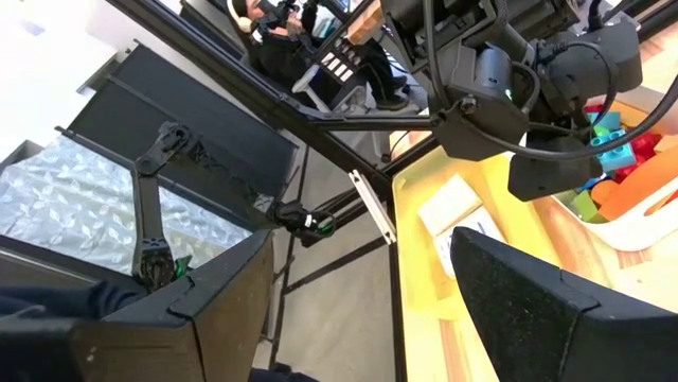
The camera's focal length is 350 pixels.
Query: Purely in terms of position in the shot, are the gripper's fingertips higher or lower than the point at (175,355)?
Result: higher
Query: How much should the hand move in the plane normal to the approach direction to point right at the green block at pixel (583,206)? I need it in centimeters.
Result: right 25.8 centimeters, then down 9.4 centimeters
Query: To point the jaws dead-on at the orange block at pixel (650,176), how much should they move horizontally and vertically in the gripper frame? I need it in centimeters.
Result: right 27.3 centimeters, then down 4.3 centimeters
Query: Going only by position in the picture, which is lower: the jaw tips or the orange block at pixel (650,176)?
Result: the jaw tips
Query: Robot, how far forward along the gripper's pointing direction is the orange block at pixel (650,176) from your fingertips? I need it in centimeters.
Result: around 19.7 centimeters
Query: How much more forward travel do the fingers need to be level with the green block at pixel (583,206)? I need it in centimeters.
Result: around 24.8 centimeters
